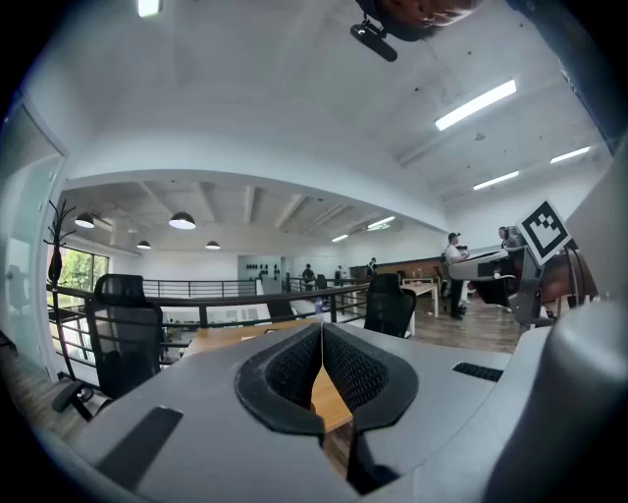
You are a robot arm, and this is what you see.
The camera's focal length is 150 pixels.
Say the depth of the spot at pixel column 246, row 155. Give it in feet. Digits only.
4.4
Which of the spot at pixel column 276, row 217 and the spot at pixel column 444, row 203 is at the front, depth-wise?
spot at pixel column 444, row 203
Check whether the distance from the camera to the spot at pixel column 249, row 193 is below 18 feet. Return a boolean.
true
What's the 3D distance the spot at pixel column 205, row 240 to the spot at pixel column 276, row 217 in feet? Digits only.
10.4
I need the actual distance from the spot at pixel column 444, row 203 to the spot at pixel column 420, row 251, not the on-screen one. Give it in feet. Digits only.
6.2
Guess how far the spot at pixel column 420, row 251 is from the lens. Give it in feet. Digits only.
15.4
From this vantage point, how far off is the spot at pixel column 249, row 313 in feet? Digits only.
16.0
